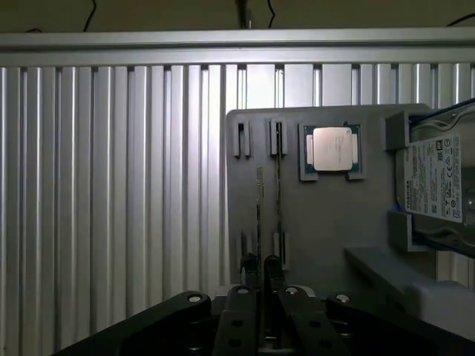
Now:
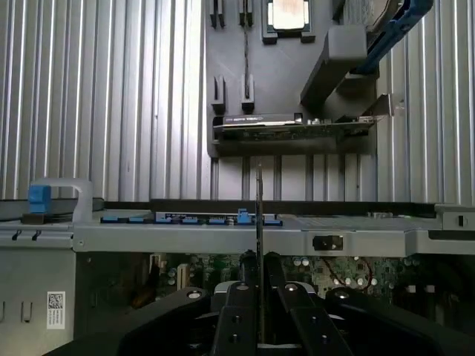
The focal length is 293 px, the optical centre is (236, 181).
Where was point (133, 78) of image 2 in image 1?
[140, 218]
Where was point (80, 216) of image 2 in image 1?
out of view
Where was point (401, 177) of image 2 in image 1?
hidden
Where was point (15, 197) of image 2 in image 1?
out of view
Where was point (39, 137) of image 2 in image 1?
[30, 287]
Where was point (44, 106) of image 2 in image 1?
[34, 249]
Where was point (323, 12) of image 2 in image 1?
[374, 142]
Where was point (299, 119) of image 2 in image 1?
hidden
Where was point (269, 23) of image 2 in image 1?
[308, 161]
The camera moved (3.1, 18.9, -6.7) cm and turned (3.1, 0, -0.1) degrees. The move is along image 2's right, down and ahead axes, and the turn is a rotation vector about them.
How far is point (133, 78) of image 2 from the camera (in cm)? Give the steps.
In image 1: (140, 218)
Lens distortion: small
Without the rotation = (140, 218) rotated by (-3.1, 0, 0.1) degrees = (139, 234)
Disparity in y = 234 - 78 = 156 px
Pixels from centre = 234 - 181 = 53 px
Depth = (focal length * move down - pixels from centre * move ahead) / disparity = (293 * 18.9 - 53 * (-6.7)) / 156 = (5537.7 - (-355.1)) / 156 = 5892.8 / 156 = 37.8 cm
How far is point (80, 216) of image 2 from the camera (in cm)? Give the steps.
In image 1: out of view, so can't triangulate
Estimated depth: about 22.2 cm
